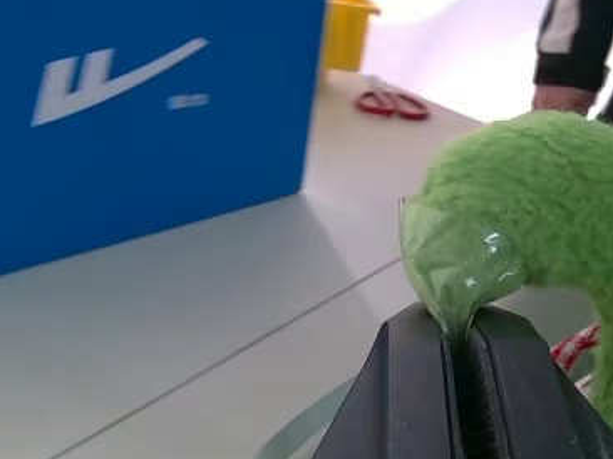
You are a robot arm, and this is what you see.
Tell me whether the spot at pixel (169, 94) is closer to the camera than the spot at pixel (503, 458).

No

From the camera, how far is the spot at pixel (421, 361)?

Judging by eye, the spot at pixel (421, 361) is 7.7 cm from the camera.

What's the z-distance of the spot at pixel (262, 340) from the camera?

In this image, the depth of the spot at pixel (262, 340) is roughly 39.8 cm.

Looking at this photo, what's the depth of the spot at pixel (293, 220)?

The camera sees the spot at pixel (293, 220) at a depth of 53.8 cm.

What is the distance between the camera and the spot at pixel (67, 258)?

The range from the camera to the spot at pixel (67, 258) is 45.3 cm.

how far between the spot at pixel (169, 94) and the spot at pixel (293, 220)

As the crow flies, the spot at pixel (169, 94) to the spot at pixel (293, 220) is 14.2 cm.

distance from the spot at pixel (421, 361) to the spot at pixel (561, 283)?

distance from the spot at pixel (421, 361) to the spot at pixel (561, 283) is roughly 3.1 cm

